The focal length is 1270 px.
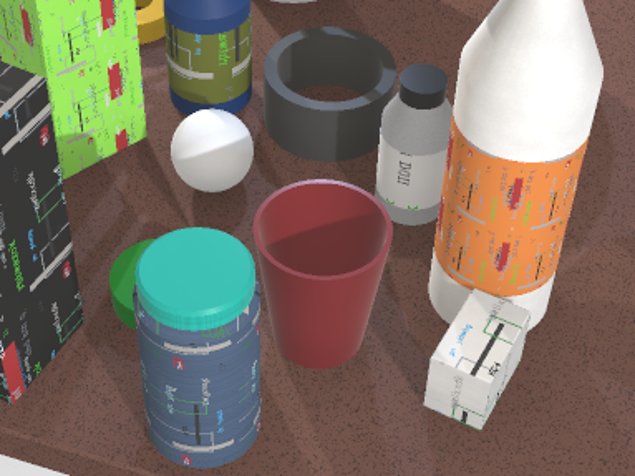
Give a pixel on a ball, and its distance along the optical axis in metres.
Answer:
(211, 150), 0.839 metres

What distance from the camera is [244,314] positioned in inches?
25.47

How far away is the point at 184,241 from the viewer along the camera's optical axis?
25.88 inches

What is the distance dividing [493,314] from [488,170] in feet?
0.313

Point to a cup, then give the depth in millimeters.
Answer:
(320, 246), 783 millimeters

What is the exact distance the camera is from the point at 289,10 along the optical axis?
1.026 m

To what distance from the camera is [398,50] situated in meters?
0.994

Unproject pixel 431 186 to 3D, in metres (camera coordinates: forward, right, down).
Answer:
(0.840, 0.075, -0.034)

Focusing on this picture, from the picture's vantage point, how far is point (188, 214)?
864 mm

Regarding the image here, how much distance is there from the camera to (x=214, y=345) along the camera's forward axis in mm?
641

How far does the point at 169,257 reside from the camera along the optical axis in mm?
649

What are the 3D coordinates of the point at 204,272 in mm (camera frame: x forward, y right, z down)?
(643, -57, 18)

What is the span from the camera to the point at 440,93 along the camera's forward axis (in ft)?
2.612
